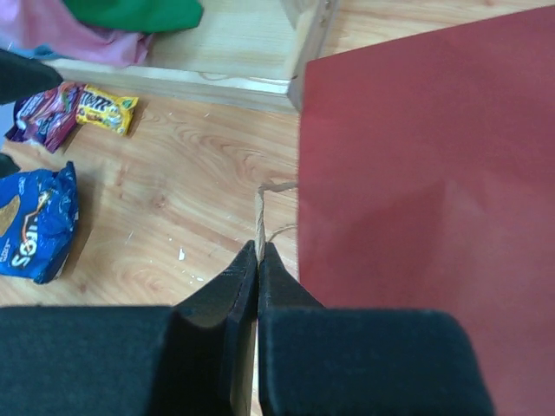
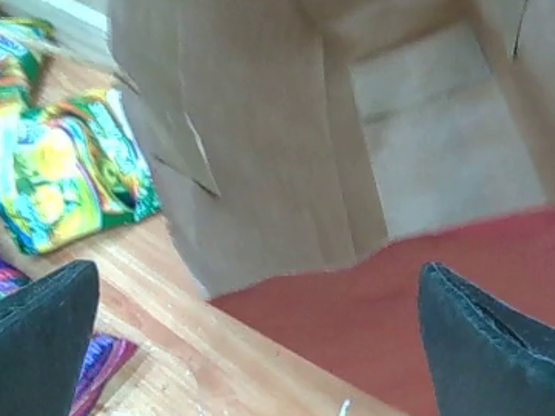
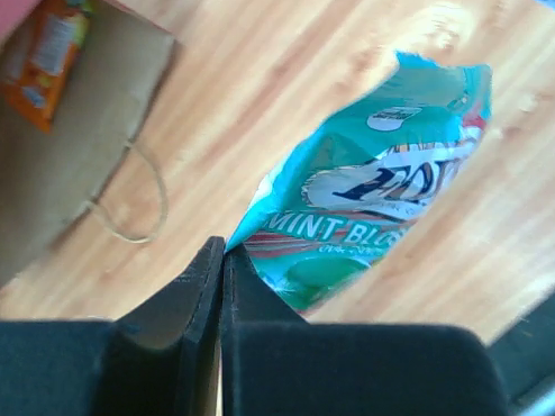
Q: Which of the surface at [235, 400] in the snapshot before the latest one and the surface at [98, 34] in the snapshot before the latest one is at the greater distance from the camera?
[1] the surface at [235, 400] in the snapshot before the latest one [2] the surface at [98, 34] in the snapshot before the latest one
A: [2]
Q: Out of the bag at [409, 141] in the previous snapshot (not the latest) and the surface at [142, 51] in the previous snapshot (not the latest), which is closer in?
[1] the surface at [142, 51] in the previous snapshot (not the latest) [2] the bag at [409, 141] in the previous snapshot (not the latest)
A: [1]
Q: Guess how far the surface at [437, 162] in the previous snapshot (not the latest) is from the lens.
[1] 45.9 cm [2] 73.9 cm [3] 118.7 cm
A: [1]
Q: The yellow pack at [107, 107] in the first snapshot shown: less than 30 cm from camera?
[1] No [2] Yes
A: [1]
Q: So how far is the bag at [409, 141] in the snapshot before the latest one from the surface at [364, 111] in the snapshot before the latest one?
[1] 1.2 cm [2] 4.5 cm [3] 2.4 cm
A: [2]
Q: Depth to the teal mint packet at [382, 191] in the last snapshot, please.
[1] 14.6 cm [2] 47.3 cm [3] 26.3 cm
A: [1]
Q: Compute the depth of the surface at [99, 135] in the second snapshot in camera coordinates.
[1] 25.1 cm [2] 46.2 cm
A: [2]
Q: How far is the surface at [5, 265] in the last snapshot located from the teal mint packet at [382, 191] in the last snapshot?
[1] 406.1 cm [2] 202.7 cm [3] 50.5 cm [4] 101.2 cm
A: [3]
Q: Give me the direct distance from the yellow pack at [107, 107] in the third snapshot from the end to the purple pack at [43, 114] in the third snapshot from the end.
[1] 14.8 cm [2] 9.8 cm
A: [1]
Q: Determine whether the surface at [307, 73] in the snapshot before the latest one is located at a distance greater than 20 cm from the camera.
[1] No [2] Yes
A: [2]
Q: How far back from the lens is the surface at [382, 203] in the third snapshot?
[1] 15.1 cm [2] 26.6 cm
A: [1]
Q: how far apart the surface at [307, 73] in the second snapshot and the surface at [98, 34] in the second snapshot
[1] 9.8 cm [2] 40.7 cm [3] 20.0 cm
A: [3]
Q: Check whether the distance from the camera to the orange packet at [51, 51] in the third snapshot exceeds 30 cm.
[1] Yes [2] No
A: [1]
